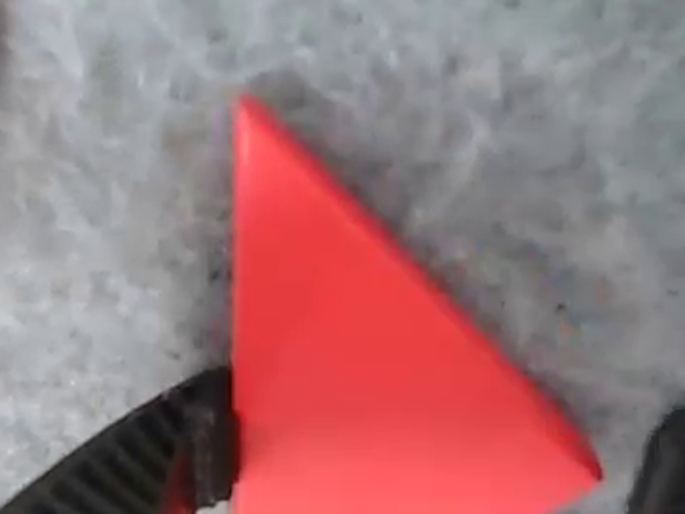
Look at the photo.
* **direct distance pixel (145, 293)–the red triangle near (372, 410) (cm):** 3.3
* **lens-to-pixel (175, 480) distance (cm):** 10.4
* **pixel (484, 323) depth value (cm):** 11.3
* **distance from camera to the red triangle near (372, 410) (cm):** 11.0
